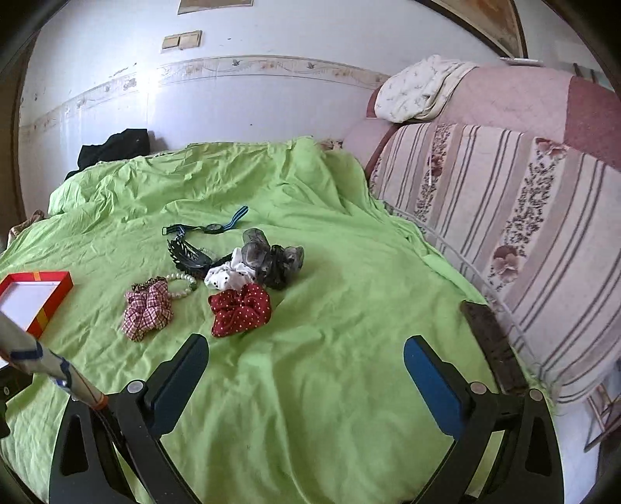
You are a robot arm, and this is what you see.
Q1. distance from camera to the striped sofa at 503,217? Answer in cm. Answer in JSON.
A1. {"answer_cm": 27.0}

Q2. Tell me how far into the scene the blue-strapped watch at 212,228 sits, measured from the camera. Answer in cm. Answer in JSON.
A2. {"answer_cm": 52.6}

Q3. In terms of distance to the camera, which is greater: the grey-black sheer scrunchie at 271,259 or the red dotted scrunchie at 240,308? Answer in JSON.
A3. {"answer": "grey-black sheer scrunchie"}

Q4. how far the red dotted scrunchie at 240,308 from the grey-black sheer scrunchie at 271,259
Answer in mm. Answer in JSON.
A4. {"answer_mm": 96}

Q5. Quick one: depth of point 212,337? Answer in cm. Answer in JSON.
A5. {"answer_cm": 25.8}

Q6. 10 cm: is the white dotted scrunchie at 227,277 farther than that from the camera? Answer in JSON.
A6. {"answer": true}

